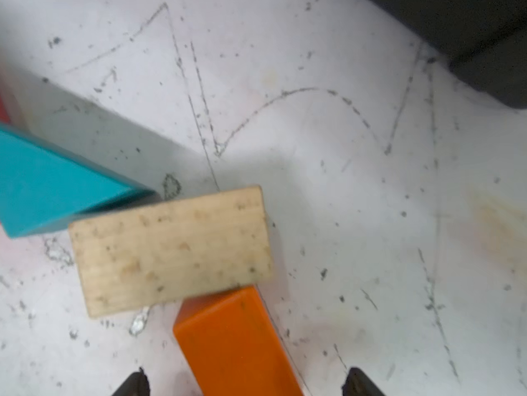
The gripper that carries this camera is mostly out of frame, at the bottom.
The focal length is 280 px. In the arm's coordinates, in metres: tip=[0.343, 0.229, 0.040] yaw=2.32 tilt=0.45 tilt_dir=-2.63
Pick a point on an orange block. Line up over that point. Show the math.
Orange block: at (226, 330)
Going straight down, the gripper lands at: (244, 389)
Error right in the picture ≈ -0.006 m
Error up in the picture ≈ 0.020 m
Picture right, in the arm's axes = (cos(yaw), sin(yaw)) = (cos(2.32), sin(2.32)) = (-0.681, 0.732)
Picture up, in the arm's axes = (-sin(yaw), cos(yaw)) = (-0.732, -0.681)
Move = error right × picture right + error up × picture up = -0.006 × (-0.681, 0.732) + 0.020 × (-0.732, -0.681) = (-0.011, -0.018) m
Target = tip + move = (0.343, 0.229) + (-0.011, -0.018) = (0.332, 0.211) m
Length of the move = √((-0.011)² + (-0.018)²) = 0.021 m
Lined up to begin with (within 0.02 m)? 0.021 ≥ 0.02, so no
